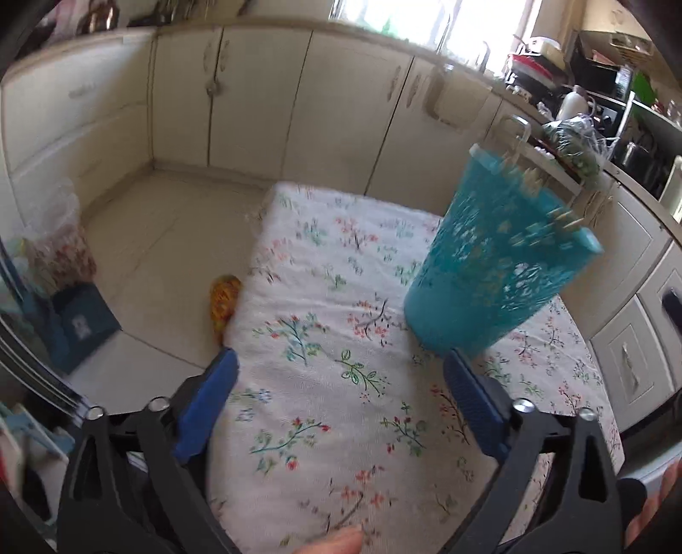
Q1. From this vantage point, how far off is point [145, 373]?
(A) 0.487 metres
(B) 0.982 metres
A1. A

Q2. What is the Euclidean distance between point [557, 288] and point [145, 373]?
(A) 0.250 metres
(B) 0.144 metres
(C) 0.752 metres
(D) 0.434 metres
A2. C

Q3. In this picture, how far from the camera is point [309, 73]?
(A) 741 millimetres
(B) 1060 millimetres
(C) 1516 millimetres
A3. A

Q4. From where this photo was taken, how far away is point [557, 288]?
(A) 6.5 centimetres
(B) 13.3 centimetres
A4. B

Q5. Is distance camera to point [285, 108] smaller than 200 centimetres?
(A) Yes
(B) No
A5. A

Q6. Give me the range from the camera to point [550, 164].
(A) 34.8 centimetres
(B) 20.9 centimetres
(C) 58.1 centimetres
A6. C

